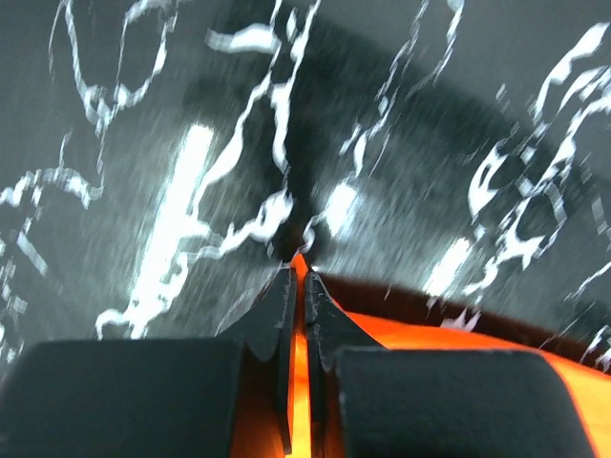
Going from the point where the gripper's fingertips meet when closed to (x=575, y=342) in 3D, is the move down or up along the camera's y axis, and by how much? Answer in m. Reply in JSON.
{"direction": "down", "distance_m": 0.037}

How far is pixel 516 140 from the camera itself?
147 mm

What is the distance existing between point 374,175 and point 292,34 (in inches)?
2.32

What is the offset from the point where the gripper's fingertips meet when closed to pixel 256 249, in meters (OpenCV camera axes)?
(-0.019, -0.012, 0.006)

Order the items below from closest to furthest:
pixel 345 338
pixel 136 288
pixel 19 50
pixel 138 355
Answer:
pixel 138 355
pixel 345 338
pixel 19 50
pixel 136 288

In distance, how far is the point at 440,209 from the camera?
0.510 ft

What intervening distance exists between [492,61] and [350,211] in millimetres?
76

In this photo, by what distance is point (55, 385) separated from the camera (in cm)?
3.1

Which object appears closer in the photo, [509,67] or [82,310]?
[509,67]

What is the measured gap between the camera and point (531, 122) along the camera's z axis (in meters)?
0.144

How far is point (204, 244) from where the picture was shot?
0.153m

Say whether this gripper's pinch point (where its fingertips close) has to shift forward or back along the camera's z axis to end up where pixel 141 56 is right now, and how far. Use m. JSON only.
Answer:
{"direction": "back", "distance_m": 0.023}

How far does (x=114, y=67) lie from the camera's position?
0.415 feet

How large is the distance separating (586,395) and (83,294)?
0.572 feet

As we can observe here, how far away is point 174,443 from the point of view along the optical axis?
37 mm

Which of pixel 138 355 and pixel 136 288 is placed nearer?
pixel 138 355

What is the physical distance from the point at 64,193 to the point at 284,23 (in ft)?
0.339

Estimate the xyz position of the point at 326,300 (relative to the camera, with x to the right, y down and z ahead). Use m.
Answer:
(0.006, 0.021, 0.118)

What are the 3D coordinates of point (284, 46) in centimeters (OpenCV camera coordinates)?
(-0.8, -6.4, 12.8)

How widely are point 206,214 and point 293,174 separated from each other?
0.125 feet

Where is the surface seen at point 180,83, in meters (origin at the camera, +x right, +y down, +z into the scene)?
(-0.044, -0.052, 0.130)

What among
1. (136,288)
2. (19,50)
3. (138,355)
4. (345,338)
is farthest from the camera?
(136,288)

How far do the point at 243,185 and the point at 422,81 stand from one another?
7.7 centimetres

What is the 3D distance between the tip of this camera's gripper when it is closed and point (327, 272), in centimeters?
1.7

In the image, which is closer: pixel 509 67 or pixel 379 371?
pixel 379 371

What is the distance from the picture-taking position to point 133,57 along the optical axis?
126 mm

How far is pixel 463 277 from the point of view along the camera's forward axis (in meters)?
0.169
